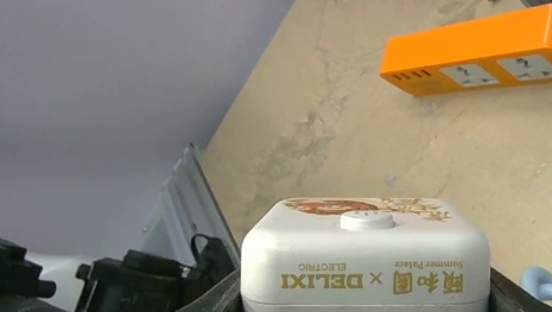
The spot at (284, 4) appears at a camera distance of 27.5 in.
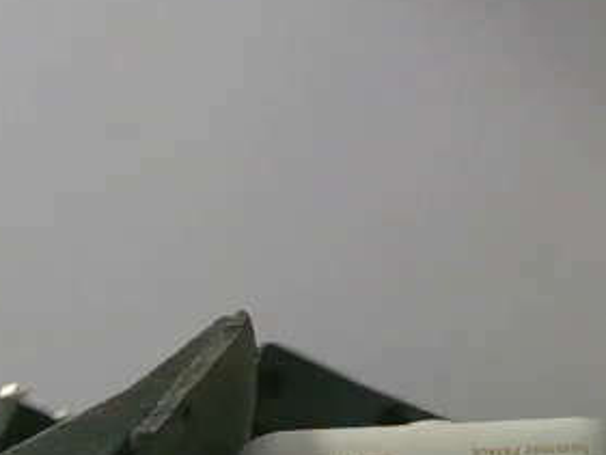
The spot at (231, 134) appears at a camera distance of 31.4 in.
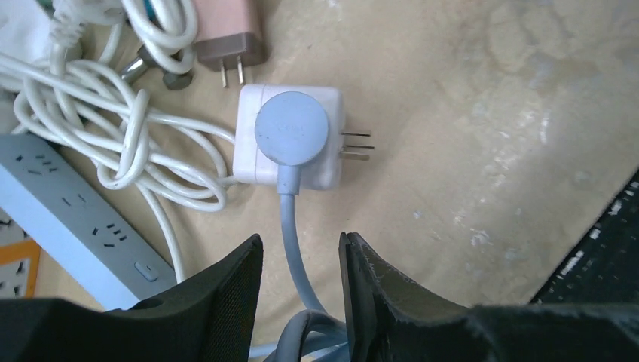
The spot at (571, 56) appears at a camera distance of 8.1 in.
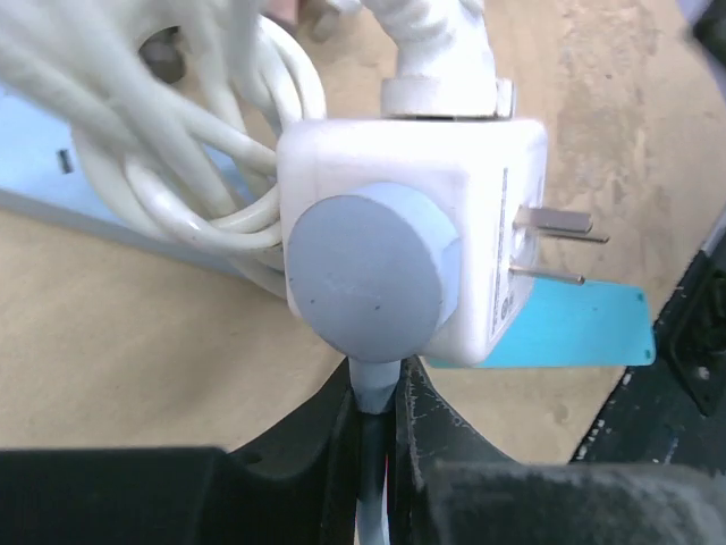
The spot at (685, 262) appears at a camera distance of 15.3 in.
